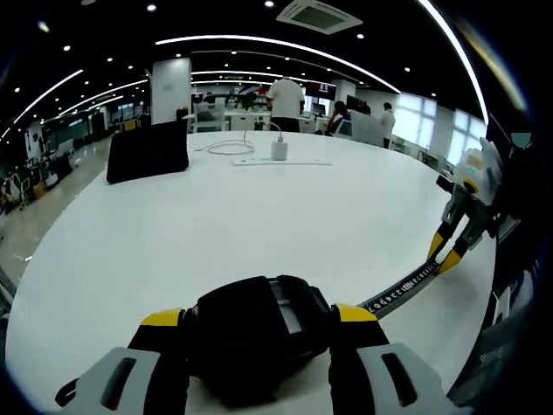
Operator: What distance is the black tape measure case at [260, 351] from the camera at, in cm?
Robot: 5.6
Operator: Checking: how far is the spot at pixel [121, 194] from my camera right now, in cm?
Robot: 29.4
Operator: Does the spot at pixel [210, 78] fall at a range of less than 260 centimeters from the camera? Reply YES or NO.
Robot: NO.
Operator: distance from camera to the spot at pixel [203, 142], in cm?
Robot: 68.7
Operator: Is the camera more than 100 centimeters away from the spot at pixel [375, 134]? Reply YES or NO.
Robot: YES.
